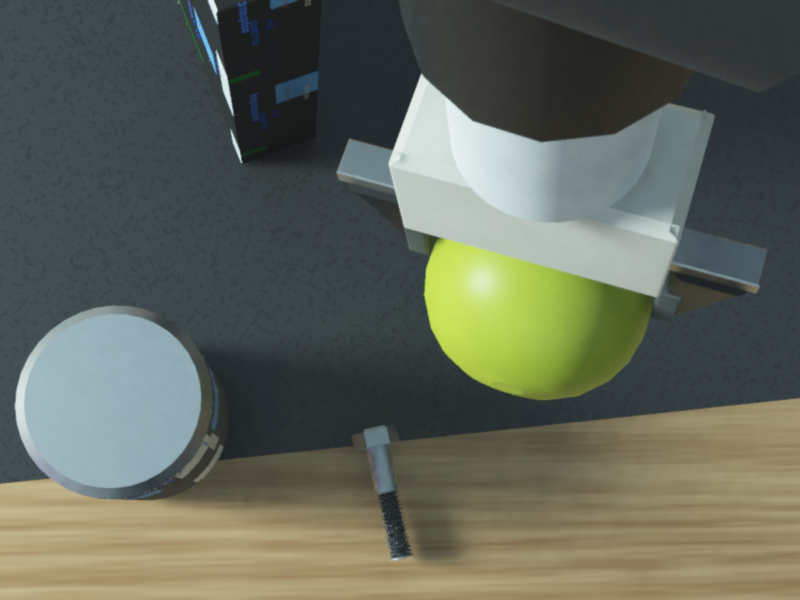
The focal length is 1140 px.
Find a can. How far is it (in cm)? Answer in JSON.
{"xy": [121, 406], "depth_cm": 43.1}
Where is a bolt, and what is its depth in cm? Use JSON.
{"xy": [385, 484], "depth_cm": 52.9}
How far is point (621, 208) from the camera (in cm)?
26.7
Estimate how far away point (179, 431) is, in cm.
43.2
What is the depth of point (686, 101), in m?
0.59
